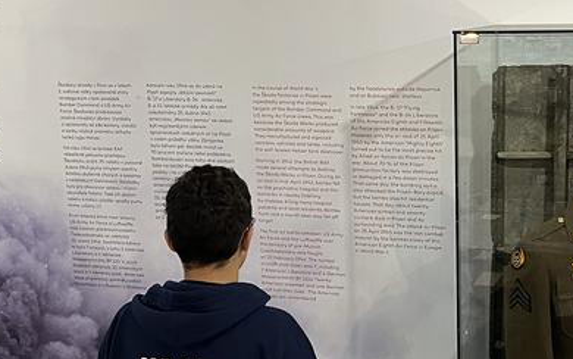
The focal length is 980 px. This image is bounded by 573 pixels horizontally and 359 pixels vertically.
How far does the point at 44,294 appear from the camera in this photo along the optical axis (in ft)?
12.5

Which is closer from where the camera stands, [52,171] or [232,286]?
[232,286]

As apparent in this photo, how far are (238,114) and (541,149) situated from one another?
47.7 inches

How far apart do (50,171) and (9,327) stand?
64 centimetres

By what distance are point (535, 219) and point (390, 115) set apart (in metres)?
0.79

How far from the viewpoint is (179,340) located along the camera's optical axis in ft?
6.87

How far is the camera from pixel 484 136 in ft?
8.54

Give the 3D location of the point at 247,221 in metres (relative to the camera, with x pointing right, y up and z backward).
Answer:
(-0.08, -0.09, -2.14)

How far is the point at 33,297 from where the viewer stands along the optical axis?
3843mm

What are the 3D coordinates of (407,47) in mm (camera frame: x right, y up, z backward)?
(387, 420, -3116)

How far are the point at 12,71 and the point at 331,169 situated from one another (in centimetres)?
126

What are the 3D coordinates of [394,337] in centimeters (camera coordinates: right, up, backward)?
(37, -54, -330)

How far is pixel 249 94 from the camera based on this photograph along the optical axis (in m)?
3.37

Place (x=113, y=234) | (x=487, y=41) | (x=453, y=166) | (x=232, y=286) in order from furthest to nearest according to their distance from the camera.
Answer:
(x=113, y=234) → (x=453, y=166) → (x=487, y=41) → (x=232, y=286)

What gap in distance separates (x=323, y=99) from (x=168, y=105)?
0.58m

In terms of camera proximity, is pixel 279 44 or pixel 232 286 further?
pixel 279 44

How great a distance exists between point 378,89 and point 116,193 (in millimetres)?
1064

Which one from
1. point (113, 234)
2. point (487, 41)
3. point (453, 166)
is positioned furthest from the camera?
point (113, 234)

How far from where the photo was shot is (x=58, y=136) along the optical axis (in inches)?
146

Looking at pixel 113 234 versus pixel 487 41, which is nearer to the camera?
pixel 487 41

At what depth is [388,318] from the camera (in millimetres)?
3293

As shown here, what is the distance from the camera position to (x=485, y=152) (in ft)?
8.56

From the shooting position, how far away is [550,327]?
2.49 meters
